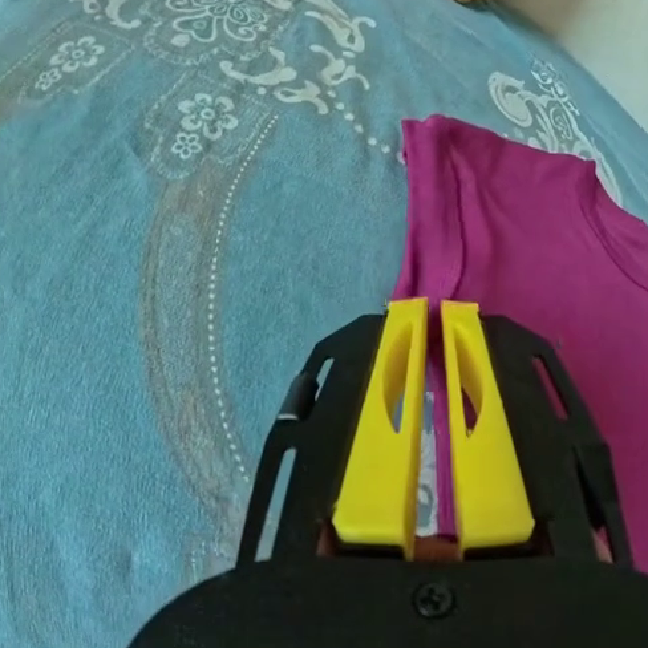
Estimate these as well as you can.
- Okay, how far behind pixel <579, 290> does pixel <576, 82> sit in millimetres?
= 182
- Depth to pixel <586, 271>, please. Report lengths in millimetres.
= 311
- How much distance separates the camera from pixel <359, 86> in millimetres?
= 282
- Estimate how far from the lens pixel <469, 94> is. Report lengths in millimetres.
= 339
